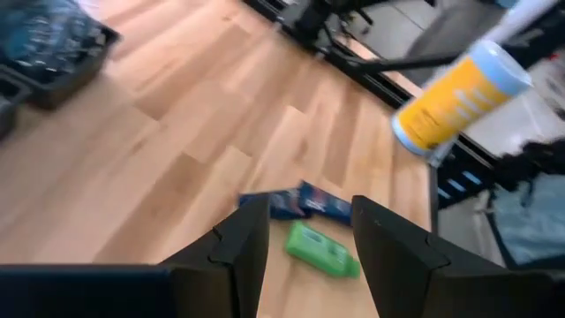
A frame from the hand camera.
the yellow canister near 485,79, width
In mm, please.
102 millimetres.
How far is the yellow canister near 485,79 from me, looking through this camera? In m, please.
0.47 metres.
